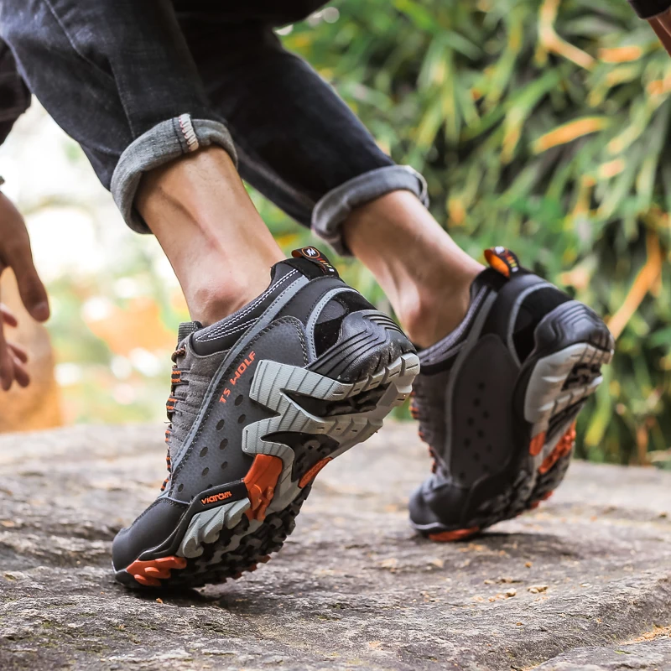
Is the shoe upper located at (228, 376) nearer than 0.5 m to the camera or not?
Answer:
No
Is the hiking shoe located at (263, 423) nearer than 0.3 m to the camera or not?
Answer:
No
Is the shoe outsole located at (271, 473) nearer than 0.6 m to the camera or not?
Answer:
No
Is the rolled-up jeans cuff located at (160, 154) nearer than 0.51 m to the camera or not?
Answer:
No
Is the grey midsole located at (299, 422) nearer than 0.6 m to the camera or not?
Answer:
No
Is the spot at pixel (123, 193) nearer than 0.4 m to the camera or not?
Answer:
No
